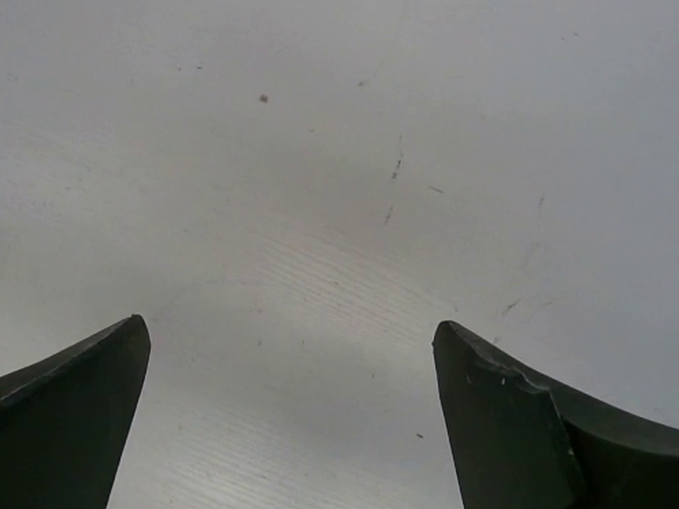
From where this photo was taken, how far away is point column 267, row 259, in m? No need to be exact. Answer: 0.38 m
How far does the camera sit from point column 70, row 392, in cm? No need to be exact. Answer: 10 cm
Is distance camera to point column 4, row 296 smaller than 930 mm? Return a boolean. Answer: True
